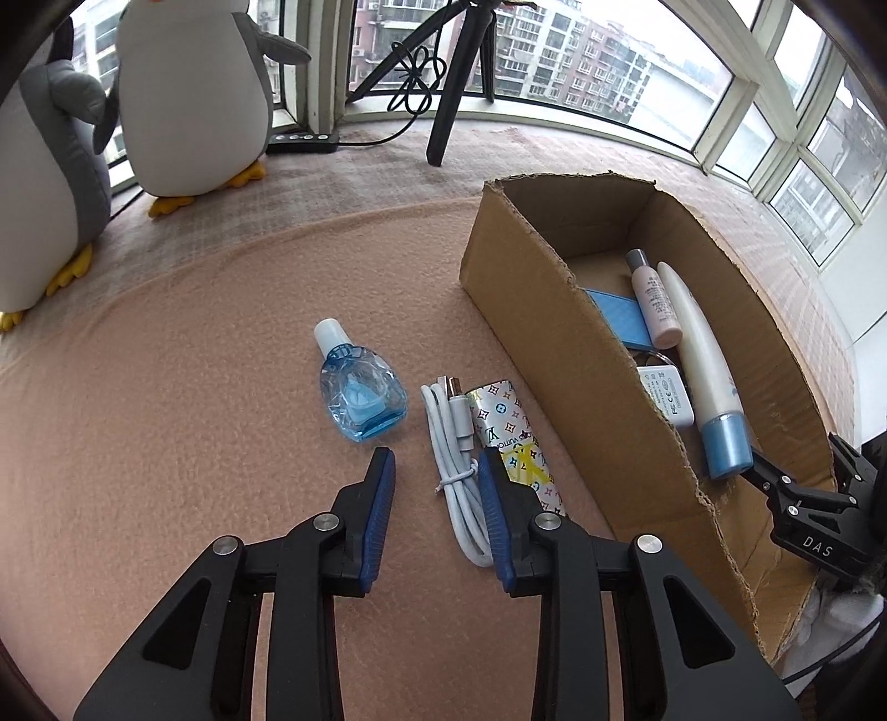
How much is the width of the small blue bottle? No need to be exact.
1 in
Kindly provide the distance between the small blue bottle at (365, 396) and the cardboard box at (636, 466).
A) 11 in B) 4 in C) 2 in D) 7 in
B
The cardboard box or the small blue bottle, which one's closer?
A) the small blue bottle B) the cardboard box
B
